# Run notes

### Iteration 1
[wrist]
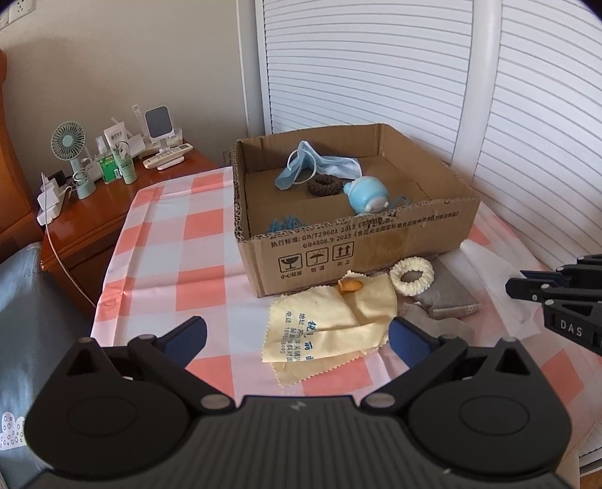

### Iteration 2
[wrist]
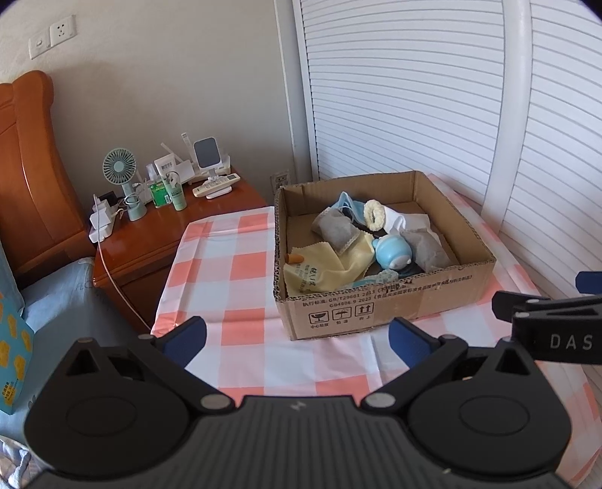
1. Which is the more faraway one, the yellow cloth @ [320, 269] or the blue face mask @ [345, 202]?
the blue face mask
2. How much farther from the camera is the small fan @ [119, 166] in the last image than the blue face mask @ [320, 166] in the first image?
23.0 centimetres
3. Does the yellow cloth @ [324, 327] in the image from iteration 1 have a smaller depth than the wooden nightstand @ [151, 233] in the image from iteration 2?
yes
